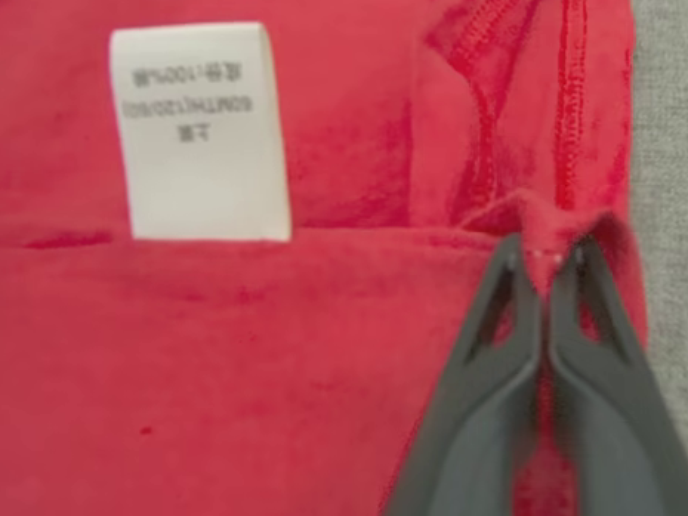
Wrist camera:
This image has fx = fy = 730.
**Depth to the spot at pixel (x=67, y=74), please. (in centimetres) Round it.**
Estimated at 18 cm.

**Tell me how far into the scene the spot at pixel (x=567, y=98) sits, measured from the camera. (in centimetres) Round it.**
Roughly 15 cm from the viewpoint.

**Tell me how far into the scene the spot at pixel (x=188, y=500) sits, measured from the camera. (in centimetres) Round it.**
11 cm.

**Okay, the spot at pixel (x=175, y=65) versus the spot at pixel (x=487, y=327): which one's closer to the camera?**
The spot at pixel (x=487, y=327), I think.

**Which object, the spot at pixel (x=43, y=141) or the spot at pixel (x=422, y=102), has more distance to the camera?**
Farther: the spot at pixel (x=43, y=141)

